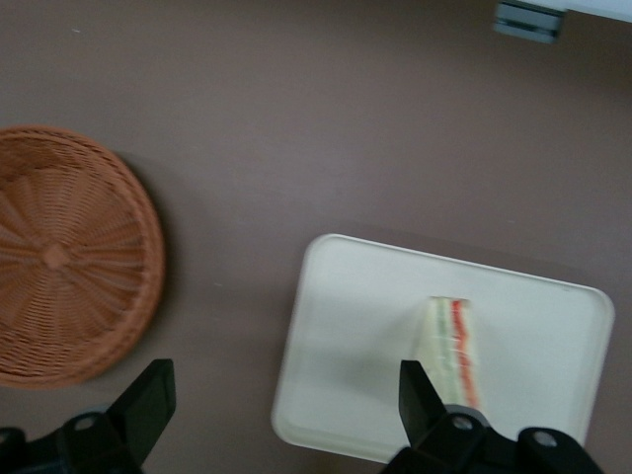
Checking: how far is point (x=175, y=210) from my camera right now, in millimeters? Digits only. 470
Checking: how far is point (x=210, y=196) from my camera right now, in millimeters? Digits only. 469
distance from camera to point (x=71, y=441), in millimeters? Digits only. 96
